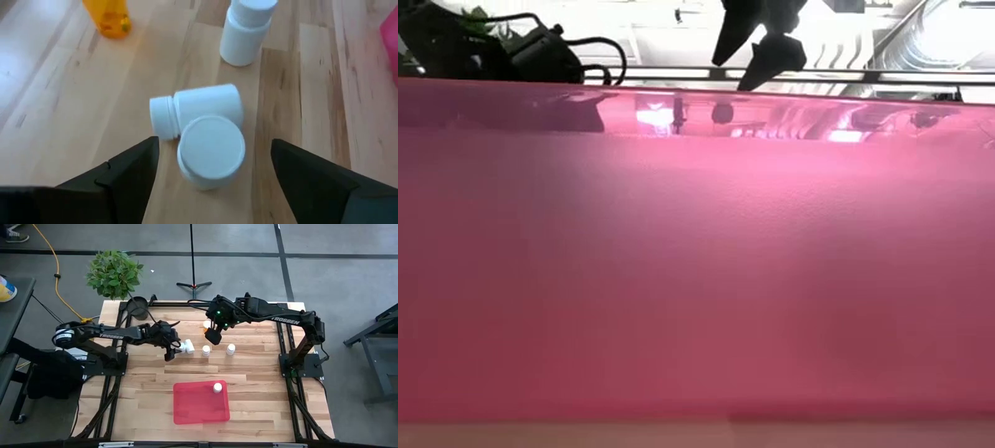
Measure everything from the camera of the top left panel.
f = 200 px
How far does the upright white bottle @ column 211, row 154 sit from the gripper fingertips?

Looks like 0.6cm.

